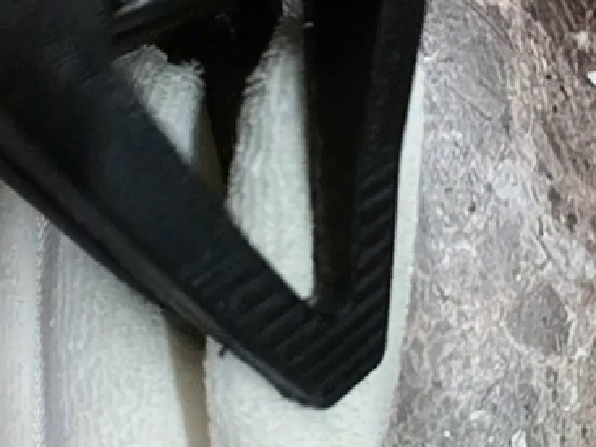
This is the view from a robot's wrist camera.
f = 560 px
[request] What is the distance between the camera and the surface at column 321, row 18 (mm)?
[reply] Close to 70 millimetres.
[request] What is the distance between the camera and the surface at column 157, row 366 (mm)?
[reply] Close to 92 millimetres.
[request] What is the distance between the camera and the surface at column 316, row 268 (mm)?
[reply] Close to 75 millimetres.
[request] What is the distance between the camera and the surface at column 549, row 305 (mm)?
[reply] Close to 119 millimetres.
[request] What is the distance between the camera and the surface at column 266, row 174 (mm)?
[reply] Close to 76 millimetres.
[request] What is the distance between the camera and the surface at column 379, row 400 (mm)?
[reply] Close to 85 millimetres.
